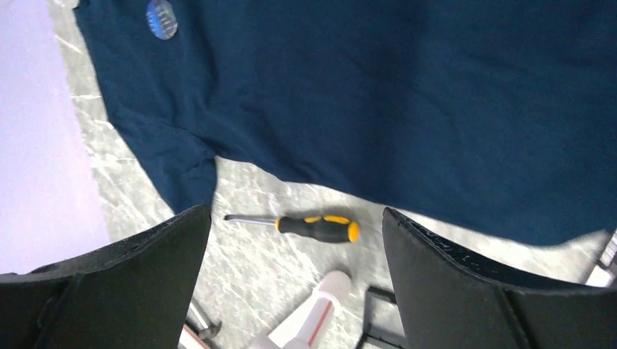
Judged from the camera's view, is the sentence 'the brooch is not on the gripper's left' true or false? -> False
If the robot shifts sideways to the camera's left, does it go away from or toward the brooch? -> Toward
